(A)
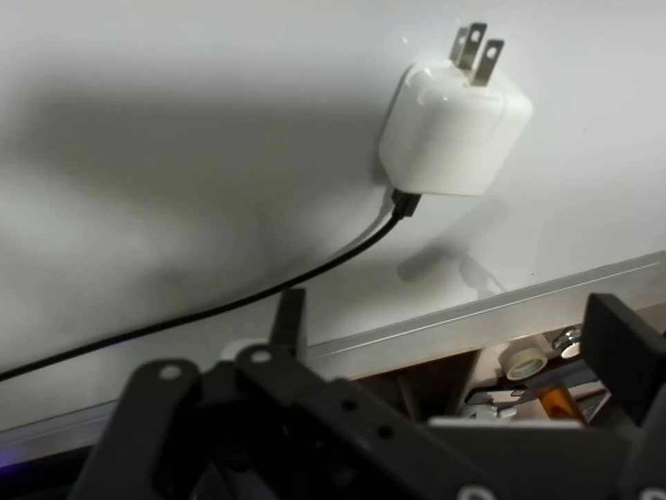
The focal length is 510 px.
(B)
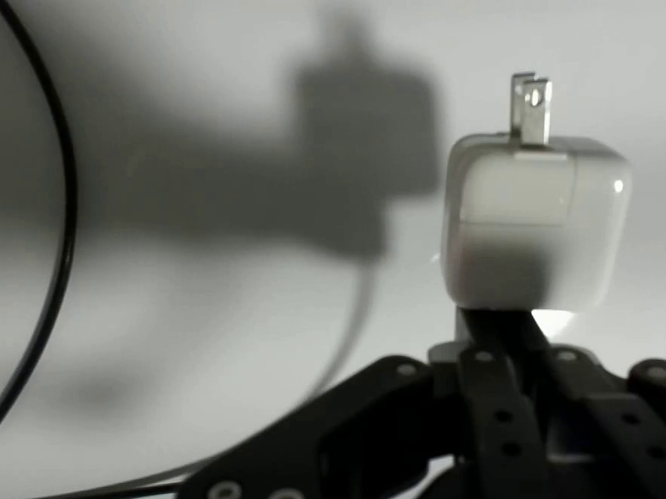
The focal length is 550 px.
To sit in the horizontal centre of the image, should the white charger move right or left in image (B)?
Left.
